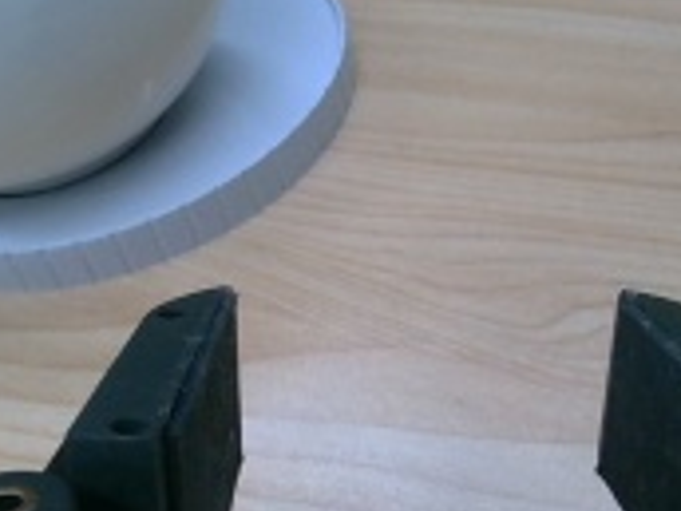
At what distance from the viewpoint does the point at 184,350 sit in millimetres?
92

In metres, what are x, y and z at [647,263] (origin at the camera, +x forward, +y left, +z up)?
(0.212, -0.076, -0.002)

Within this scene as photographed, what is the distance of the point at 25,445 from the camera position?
205 millimetres

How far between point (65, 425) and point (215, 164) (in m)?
0.084

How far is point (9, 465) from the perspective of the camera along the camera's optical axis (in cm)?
20.1

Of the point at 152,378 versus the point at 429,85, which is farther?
the point at 429,85

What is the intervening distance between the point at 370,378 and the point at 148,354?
0.376 ft

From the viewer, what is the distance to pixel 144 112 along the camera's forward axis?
0.762 ft

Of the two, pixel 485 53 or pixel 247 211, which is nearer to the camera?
pixel 247 211

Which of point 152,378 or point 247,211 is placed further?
point 247,211

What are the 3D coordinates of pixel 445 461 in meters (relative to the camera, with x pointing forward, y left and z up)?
(0.182, -0.023, -0.045)

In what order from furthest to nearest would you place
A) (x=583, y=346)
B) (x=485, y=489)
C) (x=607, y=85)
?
(x=607, y=85) → (x=583, y=346) → (x=485, y=489)

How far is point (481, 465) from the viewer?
180mm

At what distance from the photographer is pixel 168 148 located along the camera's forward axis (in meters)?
0.256

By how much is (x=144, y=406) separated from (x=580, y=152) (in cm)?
19.1

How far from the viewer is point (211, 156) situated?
24.8 centimetres

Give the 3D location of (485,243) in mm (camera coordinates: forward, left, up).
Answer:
(226, -38, 3)

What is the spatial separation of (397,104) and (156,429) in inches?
8.31

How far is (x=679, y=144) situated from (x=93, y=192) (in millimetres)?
165

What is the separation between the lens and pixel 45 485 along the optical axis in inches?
2.85

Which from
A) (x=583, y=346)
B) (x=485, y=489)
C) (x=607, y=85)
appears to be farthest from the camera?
(x=607, y=85)

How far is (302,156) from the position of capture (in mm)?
256

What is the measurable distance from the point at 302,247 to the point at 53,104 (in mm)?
73
